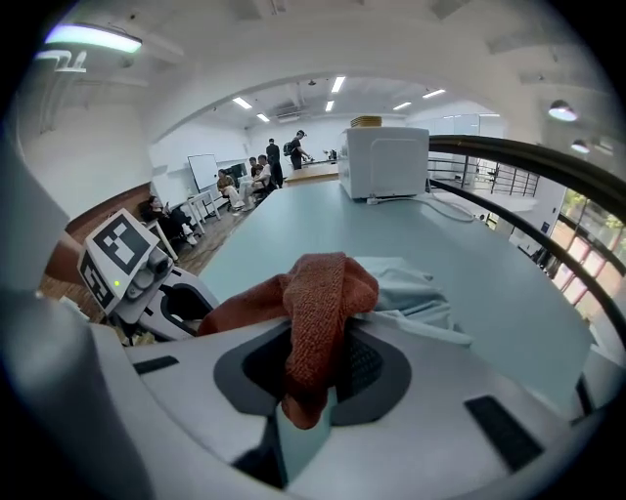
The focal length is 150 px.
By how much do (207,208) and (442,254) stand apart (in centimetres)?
475.0

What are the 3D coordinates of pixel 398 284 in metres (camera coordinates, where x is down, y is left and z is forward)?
(0.034, -0.072, 0.117)

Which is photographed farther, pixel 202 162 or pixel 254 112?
pixel 254 112

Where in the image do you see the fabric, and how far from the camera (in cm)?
(416,292), 11.0 cm

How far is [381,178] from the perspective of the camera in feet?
1.548

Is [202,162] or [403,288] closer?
[403,288]

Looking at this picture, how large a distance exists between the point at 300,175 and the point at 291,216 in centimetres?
127.3

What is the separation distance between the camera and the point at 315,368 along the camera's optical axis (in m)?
0.069

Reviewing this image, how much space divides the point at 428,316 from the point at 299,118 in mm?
6977

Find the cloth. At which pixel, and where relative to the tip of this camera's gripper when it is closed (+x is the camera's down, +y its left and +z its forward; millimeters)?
[318, 313], offset (-14, -8, -26)

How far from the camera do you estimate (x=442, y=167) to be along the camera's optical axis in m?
2.890

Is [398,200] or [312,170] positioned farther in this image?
[312,170]

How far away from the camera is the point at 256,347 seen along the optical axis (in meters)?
0.062

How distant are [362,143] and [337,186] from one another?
39.9cm

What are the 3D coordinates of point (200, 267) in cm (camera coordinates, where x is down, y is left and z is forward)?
(31.0, 168.5, 182.3)

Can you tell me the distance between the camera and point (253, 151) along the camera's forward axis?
18.187 feet

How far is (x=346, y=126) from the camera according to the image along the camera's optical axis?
475.8 centimetres

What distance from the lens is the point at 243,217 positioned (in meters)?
3.241

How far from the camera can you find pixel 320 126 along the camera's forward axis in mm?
4854
